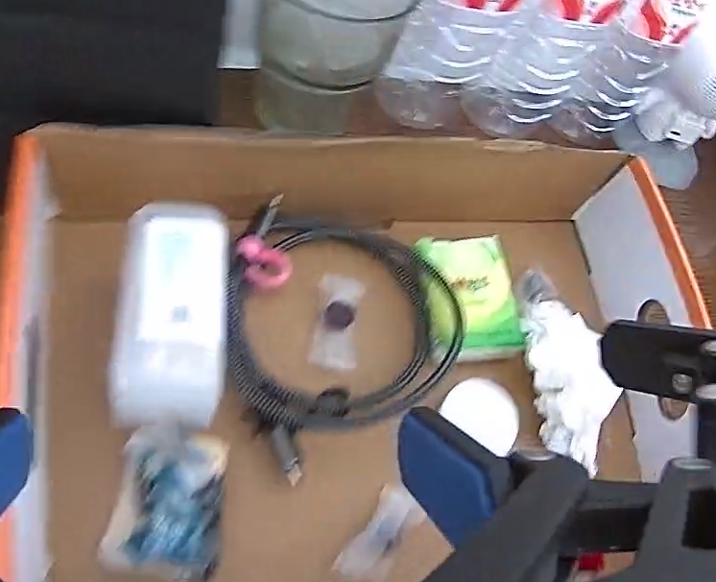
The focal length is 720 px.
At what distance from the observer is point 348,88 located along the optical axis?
37.9cm

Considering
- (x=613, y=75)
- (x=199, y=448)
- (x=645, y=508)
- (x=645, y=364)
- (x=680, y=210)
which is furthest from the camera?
(x=680, y=210)

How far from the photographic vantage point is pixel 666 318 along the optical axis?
1.235 ft

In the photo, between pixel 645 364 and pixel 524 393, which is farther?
pixel 524 393

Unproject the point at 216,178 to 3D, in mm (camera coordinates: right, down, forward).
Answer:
(-69, -55, 345)

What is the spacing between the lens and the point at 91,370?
320 mm

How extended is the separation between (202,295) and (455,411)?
0.139 meters

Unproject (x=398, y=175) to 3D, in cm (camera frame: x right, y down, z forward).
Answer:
(2.2, -6.0, 37.1)

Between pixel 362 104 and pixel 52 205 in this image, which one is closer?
pixel 52 205

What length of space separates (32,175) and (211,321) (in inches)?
4.01

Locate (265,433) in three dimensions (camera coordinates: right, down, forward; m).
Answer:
(-0.042, 0.066, 0.326)

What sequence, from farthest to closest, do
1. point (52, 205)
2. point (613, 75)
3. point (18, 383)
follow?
point (613, 75) > point (52, 205) > point (18, 383)

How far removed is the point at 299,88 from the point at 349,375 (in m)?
0.154

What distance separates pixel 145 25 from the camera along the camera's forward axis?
0.266m

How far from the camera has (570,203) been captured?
0.428m

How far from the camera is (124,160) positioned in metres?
0.319

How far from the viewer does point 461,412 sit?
34.8cm

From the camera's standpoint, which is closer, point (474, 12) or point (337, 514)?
point (337, 514)

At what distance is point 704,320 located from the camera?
1.142 feet

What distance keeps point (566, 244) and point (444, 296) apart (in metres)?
0.114

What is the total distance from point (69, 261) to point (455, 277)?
20.0cm

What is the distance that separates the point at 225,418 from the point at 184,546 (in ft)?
0.229

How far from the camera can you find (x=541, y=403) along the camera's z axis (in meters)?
0.362
